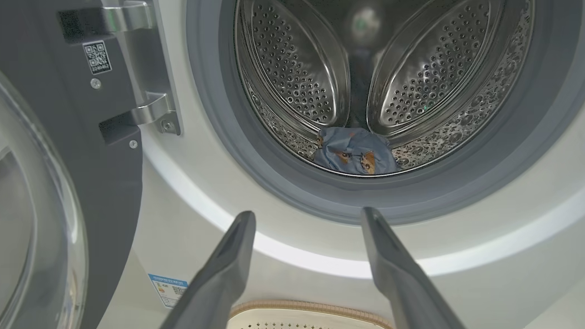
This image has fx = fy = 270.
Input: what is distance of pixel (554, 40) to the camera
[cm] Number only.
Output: 19.5
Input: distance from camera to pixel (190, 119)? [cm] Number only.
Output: 26.4
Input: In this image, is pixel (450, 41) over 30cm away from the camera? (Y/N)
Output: Y.
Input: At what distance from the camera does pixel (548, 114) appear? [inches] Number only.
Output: 7.6
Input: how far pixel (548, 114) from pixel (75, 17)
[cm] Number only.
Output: 33.2
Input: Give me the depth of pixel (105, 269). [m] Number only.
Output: 0.224
